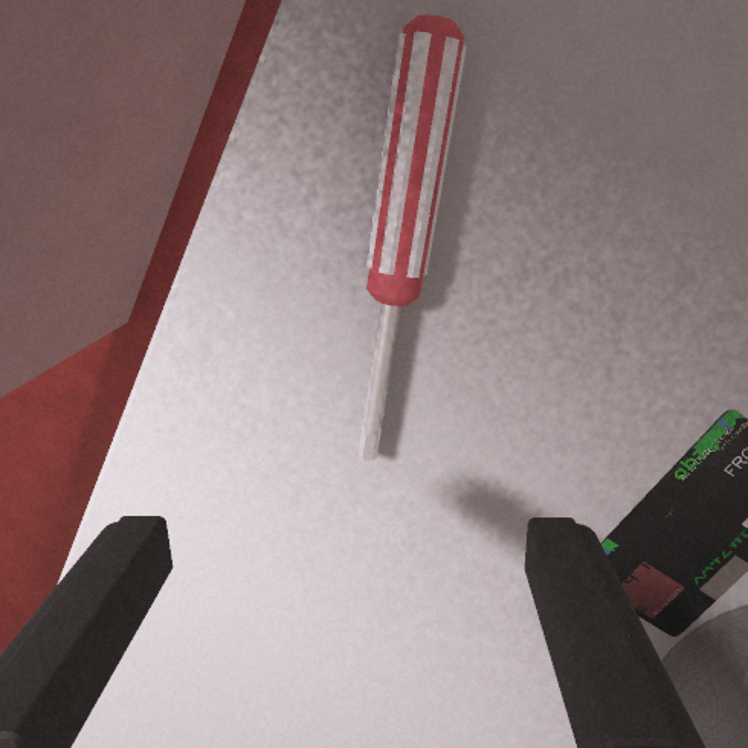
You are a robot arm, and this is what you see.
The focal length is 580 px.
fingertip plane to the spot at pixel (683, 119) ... 98 mm
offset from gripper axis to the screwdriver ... right by 12 mm, then up by 59 mm
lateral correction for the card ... right
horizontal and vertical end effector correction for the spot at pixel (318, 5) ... left by 15 mm, then up by 108 mm
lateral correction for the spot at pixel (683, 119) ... right by 93 mm
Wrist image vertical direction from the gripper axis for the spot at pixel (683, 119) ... up
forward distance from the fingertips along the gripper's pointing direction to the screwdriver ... 80 mm
